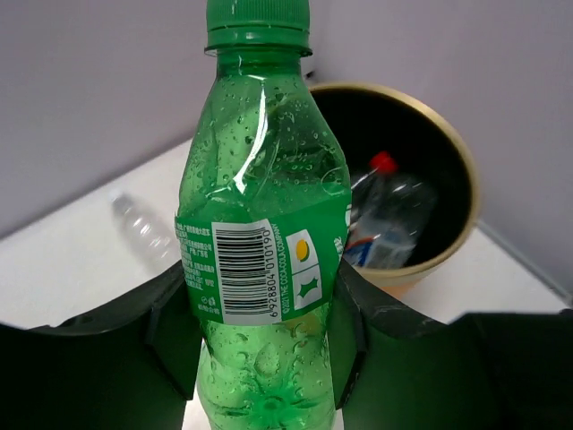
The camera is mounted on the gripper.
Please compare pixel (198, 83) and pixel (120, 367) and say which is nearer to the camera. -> pixel (120, 367)
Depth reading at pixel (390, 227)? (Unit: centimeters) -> about 39.4 centimetres
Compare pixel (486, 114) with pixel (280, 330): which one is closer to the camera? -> pixel (280, 330)
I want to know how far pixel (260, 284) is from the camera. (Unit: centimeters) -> about 9.8 centimetres
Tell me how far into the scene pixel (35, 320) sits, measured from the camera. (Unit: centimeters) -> about 48.8 centimetres
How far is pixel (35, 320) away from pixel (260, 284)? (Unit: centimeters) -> about 53.0 centimetres
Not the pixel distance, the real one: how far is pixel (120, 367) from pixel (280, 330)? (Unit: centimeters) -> about 5.5 centimetres
